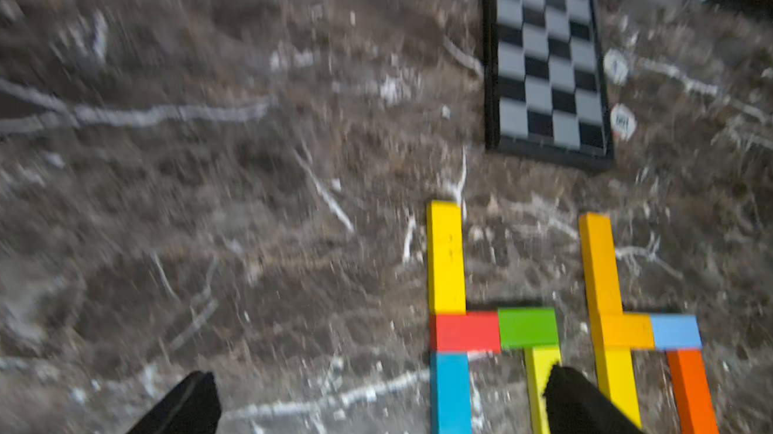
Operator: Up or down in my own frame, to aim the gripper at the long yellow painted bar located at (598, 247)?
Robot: Down.
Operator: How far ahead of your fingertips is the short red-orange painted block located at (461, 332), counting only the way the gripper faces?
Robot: 17.7cm.
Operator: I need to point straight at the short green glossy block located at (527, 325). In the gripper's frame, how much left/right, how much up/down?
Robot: Right by 13.6cm, down by 19.4cm.
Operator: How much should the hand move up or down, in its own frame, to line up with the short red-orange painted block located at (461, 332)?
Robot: Down by 18.4cm.
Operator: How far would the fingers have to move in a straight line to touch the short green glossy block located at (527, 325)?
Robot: 30.5cm.
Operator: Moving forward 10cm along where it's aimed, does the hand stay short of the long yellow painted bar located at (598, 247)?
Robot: Yes.
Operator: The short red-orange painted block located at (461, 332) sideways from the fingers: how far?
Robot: Right by 7.3cm.
